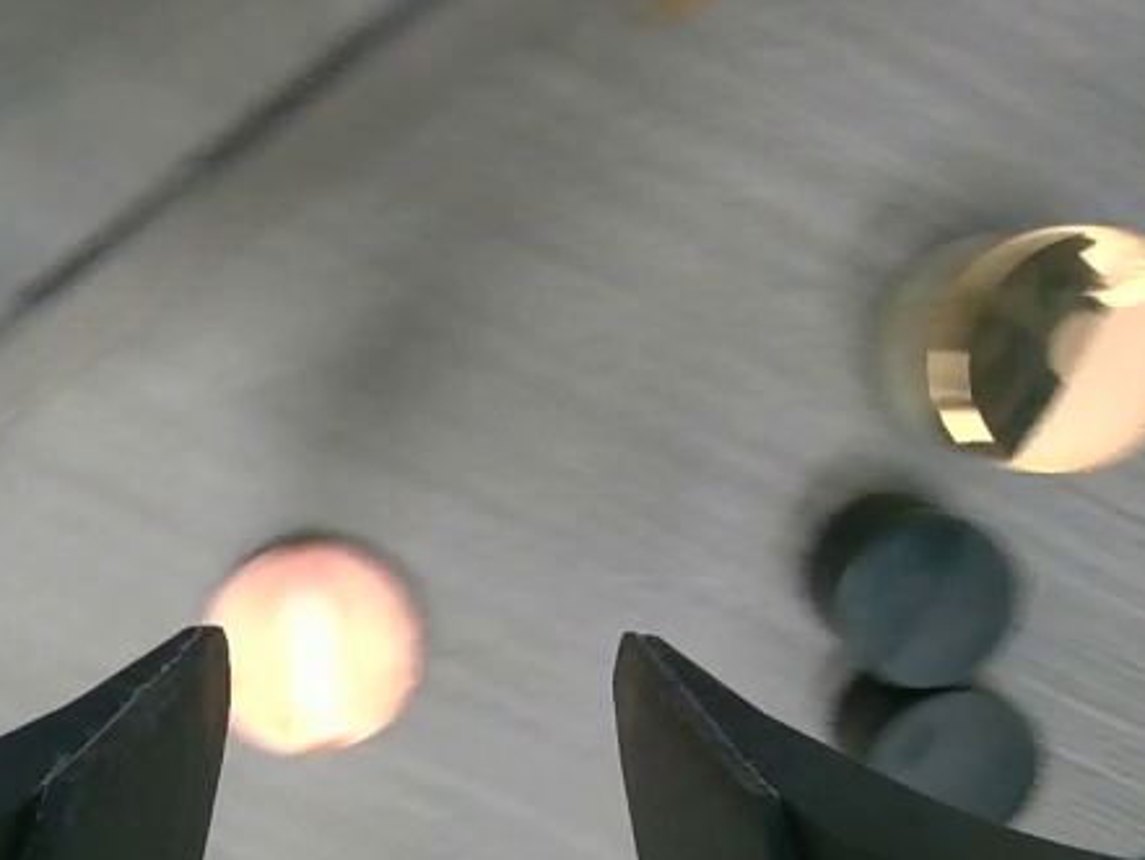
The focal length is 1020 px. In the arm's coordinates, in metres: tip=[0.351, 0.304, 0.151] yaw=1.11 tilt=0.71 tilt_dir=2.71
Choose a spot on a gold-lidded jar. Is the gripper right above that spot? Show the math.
Gold-lidded jar: pixel (1039, 352)
Spot straight below the gripper: (436, 522)
Offset right in the picture ≈ 0.134 m
Offset up in the picture ≈ 0.047 m
Picture right, in the arm's axes = (cos(yaw), sin(yaw)) = (cos(1.11), sin(1.11)) = (0.445, 0.896)
Picture up, in the arm's axes = (-sin(yaw), cos(yaw)) = (-0.896, 0.445)
Move = offset right · picture right + offset up · picture up = 0.134 · (0.445, 0.896) + 0.047 · (-0.896, 0.445) = (0.018, 0.141) m
Goal = tip + move = (0.351, 0.304) + (0.018, 0.141) = (0.369, 0.445) m
Length of the move = √(0.018² + 0.141²) = 0.142 m
Lined up (within 0.02 m)? 0.142 ≥ 0.02, so no
